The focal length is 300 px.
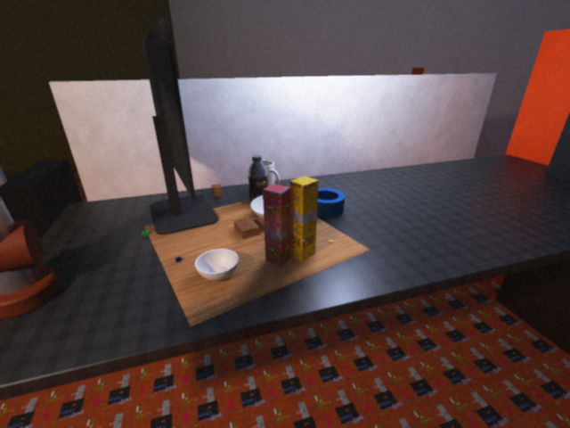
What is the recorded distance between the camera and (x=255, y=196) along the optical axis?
3.107 ft

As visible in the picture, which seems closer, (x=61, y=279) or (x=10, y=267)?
(x=10, y=267)

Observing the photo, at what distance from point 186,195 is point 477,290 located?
1528 mm

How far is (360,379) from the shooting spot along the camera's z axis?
113.2 cm

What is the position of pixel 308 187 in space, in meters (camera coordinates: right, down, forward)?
(0.048, -0.053, 0.605)

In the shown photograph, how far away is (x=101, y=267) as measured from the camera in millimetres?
664

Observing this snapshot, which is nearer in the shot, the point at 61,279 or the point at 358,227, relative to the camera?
the point at 61,279

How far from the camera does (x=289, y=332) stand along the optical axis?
1.33m

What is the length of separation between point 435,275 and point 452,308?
102.6cm

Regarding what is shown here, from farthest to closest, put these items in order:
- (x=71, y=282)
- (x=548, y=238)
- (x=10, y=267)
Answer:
(x=548, y=238) > (x=71, y=282) > (x=10, y=267)

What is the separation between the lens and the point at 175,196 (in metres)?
0.84

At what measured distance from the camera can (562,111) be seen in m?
1.23

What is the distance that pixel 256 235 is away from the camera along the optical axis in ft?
2.55

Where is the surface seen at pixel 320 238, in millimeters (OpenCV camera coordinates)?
(90, 62, 764)

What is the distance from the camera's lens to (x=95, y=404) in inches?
41.54

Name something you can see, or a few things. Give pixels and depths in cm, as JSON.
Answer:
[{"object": "box", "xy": [303, 217], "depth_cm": 62.4}, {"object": "bowl", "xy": [216, 264], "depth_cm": 65.5}]

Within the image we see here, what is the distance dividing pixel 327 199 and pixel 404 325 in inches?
31.85

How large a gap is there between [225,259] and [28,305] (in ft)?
1.17
